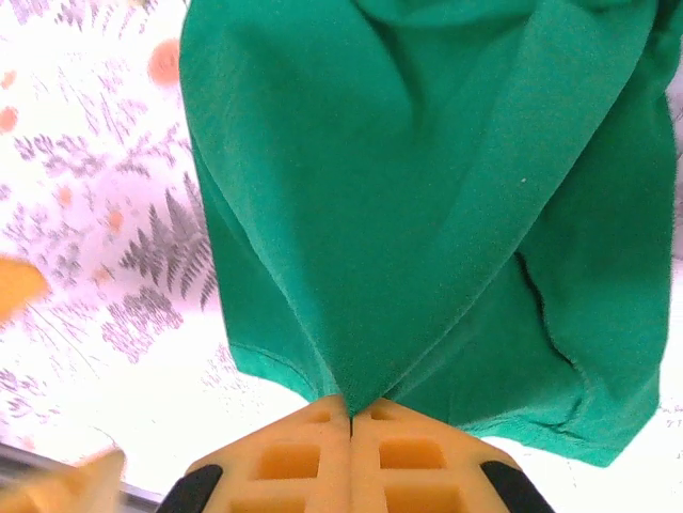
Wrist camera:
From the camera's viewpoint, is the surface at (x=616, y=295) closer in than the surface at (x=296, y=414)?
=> no
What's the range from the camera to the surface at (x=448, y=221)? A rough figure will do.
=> around 21 cm
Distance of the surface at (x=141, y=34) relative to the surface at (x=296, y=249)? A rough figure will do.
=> around 25 cm
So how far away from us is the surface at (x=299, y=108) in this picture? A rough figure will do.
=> around 24 cm
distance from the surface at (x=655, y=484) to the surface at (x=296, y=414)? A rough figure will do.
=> around 23 cm
